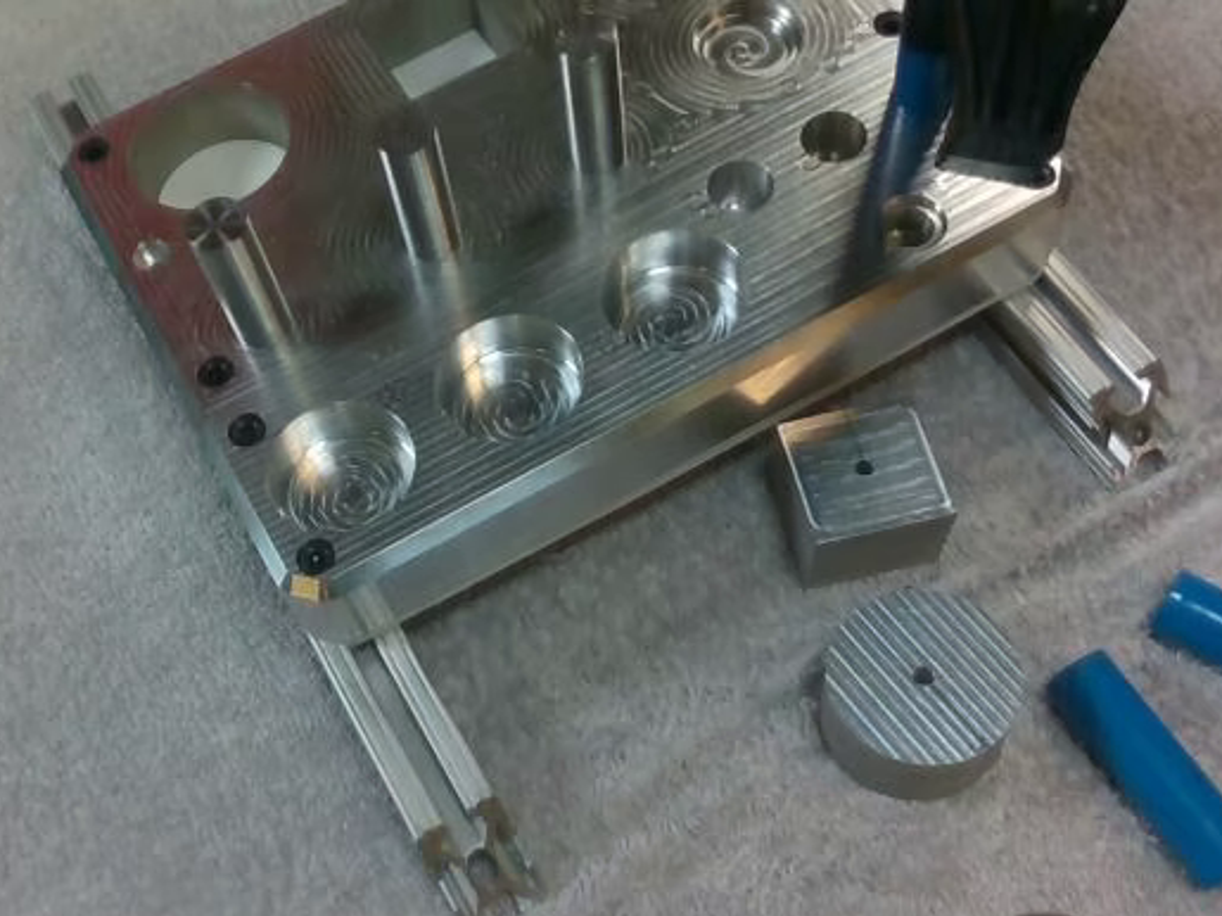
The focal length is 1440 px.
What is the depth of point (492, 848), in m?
0.38
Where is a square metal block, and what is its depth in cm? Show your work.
Pixel: (862, 492)
Edges: (842, 412), (882, 571)
Size in pixels = sqrt((882 - 842)**2 + (571 - 412)**2) = 164 px
Physical size ~ 4.6 cm
Depth = focal length * physical size / size in pixels = 1440 * 4.6 / 164 = 40.4 cm
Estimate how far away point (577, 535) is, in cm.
43.3
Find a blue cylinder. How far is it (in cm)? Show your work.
Pixel: (1092, 698)
Edges: (1123, 794), (1180, 747)
Size in pixels = sqrt((1180 - 1123)**2 + (794 - 747)**2) = 74 px
Physical size ~ 1.8 cm
Depth = focal length * physical size / size in pixels = 1440 * 1.8 / 74 = 35.0 cm
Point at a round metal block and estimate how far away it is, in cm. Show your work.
Pixel: (924, 682)
Edges: (875, 788), (960, 598)
Size in pixels = sqrt((960 - 875)**2 + (788 - 598)**2) = 208 px
Physical size ~ 5.5 cm
Depth = focal length * physical size / size in pixels = 1440 * 5.5 / 208 = 38.1 cm
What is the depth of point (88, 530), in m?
0.45
